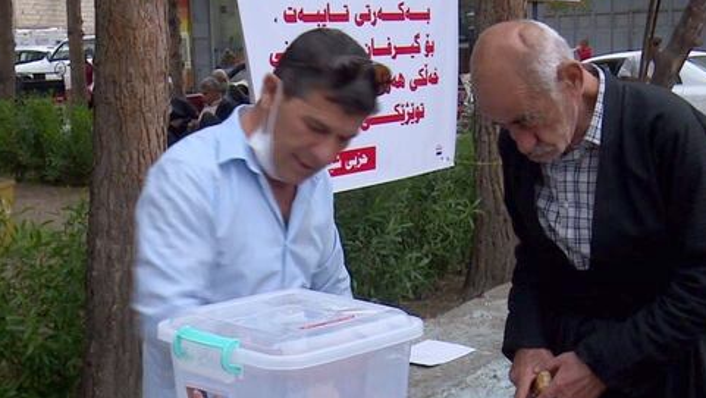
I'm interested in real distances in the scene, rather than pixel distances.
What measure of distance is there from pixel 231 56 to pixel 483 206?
1678 centimetres

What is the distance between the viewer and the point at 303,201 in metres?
2.02

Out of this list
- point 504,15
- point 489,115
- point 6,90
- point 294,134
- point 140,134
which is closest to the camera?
point 294,134

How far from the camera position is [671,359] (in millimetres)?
2235

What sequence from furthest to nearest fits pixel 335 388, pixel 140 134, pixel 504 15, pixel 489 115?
pixel 504 15
pixel 140 134
pixel 489 115
pixel 335 388

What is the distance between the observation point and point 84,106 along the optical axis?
588 inches

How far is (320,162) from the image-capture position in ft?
6.31

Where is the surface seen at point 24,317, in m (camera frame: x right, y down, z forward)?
(-1.50, 0.55, 5.16)

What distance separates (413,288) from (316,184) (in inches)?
170

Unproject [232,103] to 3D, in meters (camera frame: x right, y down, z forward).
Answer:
(-1.06, -0.84, 9.98)

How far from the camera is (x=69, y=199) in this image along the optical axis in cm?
1276

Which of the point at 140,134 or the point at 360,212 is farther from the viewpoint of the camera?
the point at 360,212

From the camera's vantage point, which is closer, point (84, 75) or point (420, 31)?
point (420, 31)

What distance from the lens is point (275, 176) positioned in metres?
1.94

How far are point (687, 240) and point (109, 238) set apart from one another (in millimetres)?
2904

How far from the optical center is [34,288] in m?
5.31

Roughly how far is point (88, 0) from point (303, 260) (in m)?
49.4

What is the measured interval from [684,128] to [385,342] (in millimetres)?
941

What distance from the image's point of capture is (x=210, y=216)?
1873 millimetres

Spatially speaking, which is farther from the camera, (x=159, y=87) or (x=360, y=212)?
(x=360, y=212)

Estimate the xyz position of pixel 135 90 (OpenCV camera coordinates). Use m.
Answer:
(-0.86, -0.43, 4.51)

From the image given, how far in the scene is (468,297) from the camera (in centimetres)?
632

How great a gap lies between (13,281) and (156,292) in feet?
12.4
